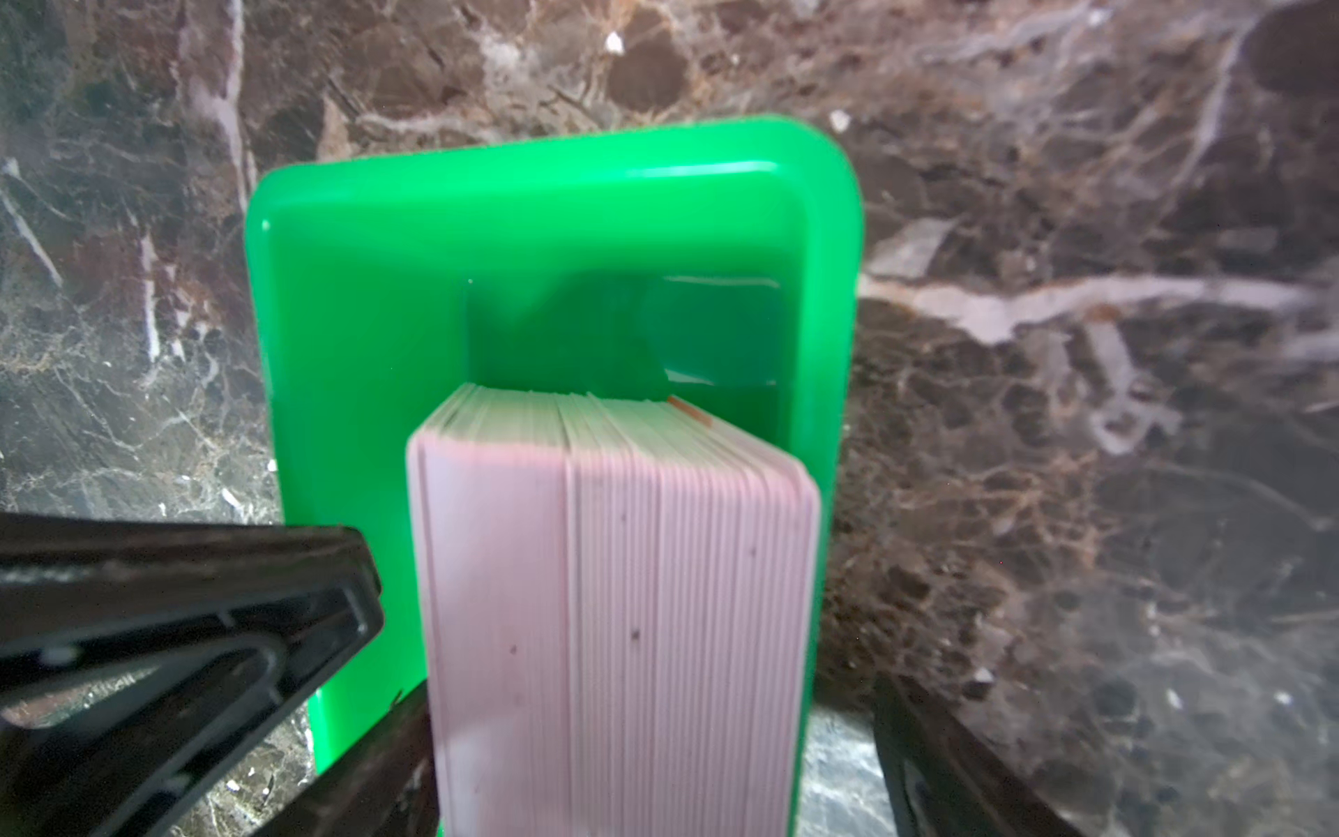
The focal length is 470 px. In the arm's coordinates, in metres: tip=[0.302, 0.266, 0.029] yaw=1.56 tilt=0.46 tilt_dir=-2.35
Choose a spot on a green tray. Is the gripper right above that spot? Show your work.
Green tray: at (565, 289)
Spot straight below the gripper: (689, 651)
Offset right in the image ≈ -0.029 m
Offset up in the image ≈ 0.078 m
Image right, in the arm's axes = (cos(yaw), sin(yaw)) = (cos(1.56), sin(1.56)) = (0.011, 1.000)
Image up, in the arm's axes = (-sin(yaw), cos(yaw)) = (-1.000, 0.011)
Move = offset right × image right + offset up × image up = -0.029 × (0.011, 1.000) + 0.078 × (-1.000, 0.011) = (-0.078, -0.028) m
Goal = tip + move = (0.302, 0.266) + (-0.078, -0.028) = (0.224, 0.238) m
Distance to move = √((-0.078)² + (-0.028)²) = 0.083 m
Lined up (within 0.02 m)? 0.083 ≥ 0.02, so no
